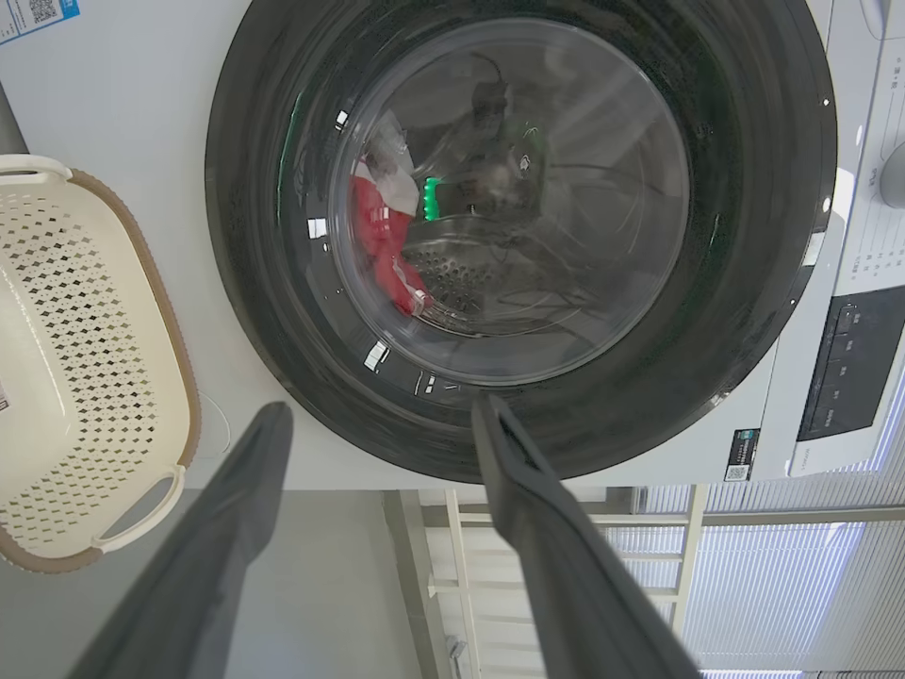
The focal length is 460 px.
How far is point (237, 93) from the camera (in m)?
0.35
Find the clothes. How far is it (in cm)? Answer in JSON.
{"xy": [376, 237], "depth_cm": 46.8}
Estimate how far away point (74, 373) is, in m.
0.47
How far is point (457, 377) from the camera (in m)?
0.43
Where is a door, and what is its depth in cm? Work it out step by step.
Location: (265, 237)
Endpoints: (213, 241), (811, 241)
Span in pixels = 811 − 213 = 598 px
True span ≈ 45.8 cm
Distance = focal length × true span / span in pixels = 460 × 45.8 / 598 = 35.2 cm
